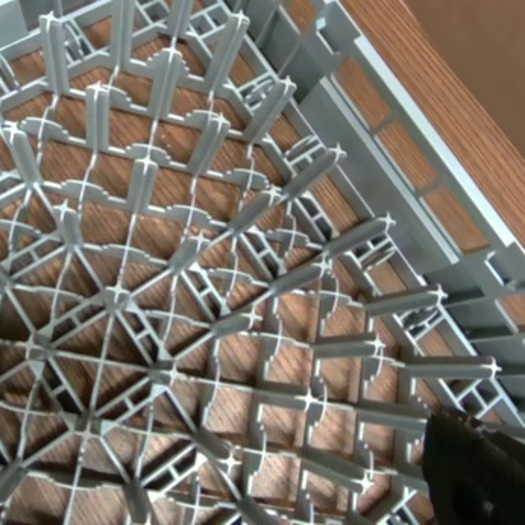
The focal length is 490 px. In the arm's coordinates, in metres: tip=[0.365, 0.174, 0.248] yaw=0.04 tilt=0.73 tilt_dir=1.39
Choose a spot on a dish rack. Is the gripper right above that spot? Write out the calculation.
Dish rack: pixel (161, 284)
Where the gripper would land: (116, 392)
Error right in the image ≈ 0.029 m
Error up in the image ≈ 0.074 m
Image right, in the arm's axes = (cos(yaw), sin(yaw)) = (cos(0.04), sin(0.04)) = (0.999, 0.040)
Image up, in the arm's axes = (-sin(yaw), cos(yaw)) = (-0.040, 0.999)
Move = error right × image right + error up × image up = 0.029 × (0.999, 0.040) + 0.074 × (-0.040, 0.999) = (0.026, 0.075) m
Target = tip + move = (0.365, 0.174) + (0.026, 0.075) = (0.391, 0.249) m
Distance to move = √(0.026² + 0.075²) = 0.079 m
Lined up (within 0.02 m)? 0.079 ≥ 0.02, so no
